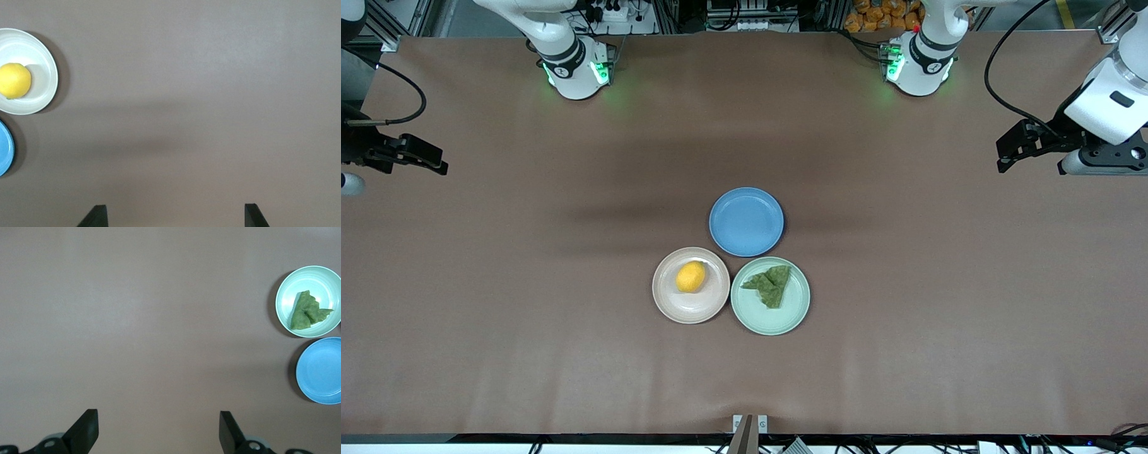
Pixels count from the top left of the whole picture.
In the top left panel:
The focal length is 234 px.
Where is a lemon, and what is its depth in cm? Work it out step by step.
Position in the image: (13, 80)
Opposite edges: (14, 63), (14, 98)
Size in the image = 98 - 63 = 35 px
Physical size ~ 7.8 cm
Depth = focal length * physical size / size in the image = 234 * 7.8 / 35 = 52.1 cm
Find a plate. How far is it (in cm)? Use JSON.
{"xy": [40, 94], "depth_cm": 56.4}
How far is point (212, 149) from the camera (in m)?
0.601
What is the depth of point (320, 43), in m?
0.547
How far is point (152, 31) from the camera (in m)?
0.544
